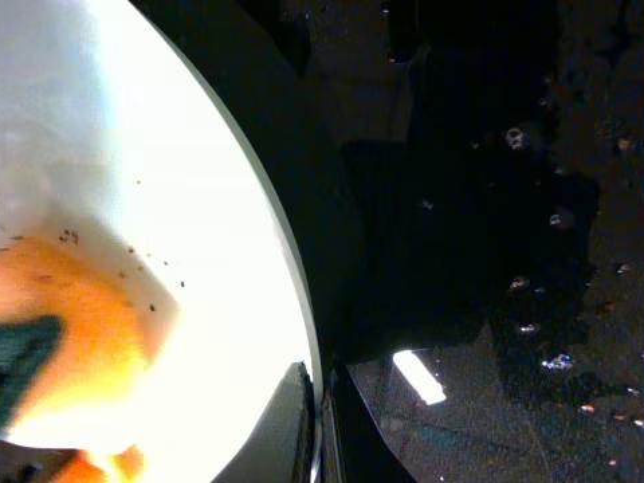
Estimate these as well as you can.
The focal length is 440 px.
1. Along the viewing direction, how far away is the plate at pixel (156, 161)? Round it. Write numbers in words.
ten centimetres
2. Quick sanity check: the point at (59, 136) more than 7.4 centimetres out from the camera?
yes
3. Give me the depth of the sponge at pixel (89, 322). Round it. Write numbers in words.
twelve centimetres
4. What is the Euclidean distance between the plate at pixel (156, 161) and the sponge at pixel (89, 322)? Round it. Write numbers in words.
five centimetres
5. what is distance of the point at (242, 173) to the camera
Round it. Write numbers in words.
nine centimetres
